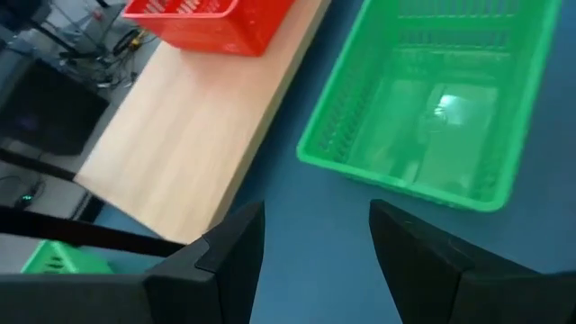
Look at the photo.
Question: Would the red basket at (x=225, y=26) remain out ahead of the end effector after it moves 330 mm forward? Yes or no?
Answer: no

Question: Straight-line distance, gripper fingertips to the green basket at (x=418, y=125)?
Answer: 15.2 cm

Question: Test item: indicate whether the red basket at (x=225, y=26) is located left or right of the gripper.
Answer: left

